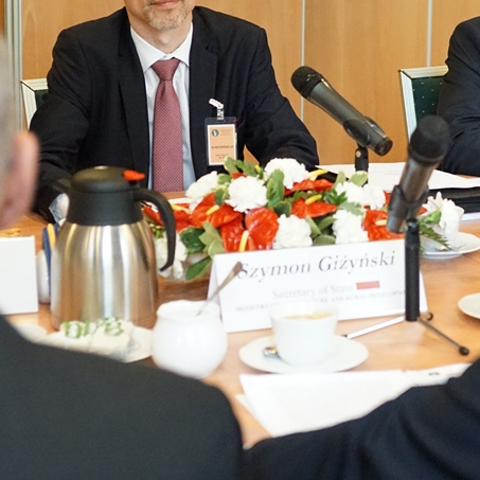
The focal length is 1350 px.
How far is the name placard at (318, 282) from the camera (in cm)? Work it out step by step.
Opposite edges: (208, 291), (405, 273)
Real size parallel to the image plane ≈ 26.1 cm
Size in pixels = √((405 − 208)² + (291 − 273)²) = 198 px
Depth = focal length × real size / size in pixels = 1350 × 26.1 / 198 = 178.0 cm
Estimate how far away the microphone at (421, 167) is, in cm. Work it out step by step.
Opposite edges: (438, 115), (399, 233)
Real size parallel to the image plane ≈ 15.5 cm
Size in pixels = √((438 − 399)² + (233 − 115)²) = 124 px
Depth = focal length × real size / size in pixels = 1350 × 15.5 / 124 = 168.8 cm
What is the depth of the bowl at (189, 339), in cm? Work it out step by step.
Opposite edges: (189, 300), (189, 377)
Real size parallel to the image plane ≈ 8.7 cm
Size in pixels = 377 − 300 = 77 px
Depth = focal length × real size / size in pixels = 1350 × 8.7 / 77 = 152.5 cm
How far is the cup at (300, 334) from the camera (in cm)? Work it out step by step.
Opposite edges: (271, 320), (337, 320)
Real size parallel to the image plane ≈ 7.7 cm
Size in pixels = 337 − 271 = 66 px
Depth = focal length × real size / size in pixels = 1350 × 7.7 / 66 = 157.5 cm
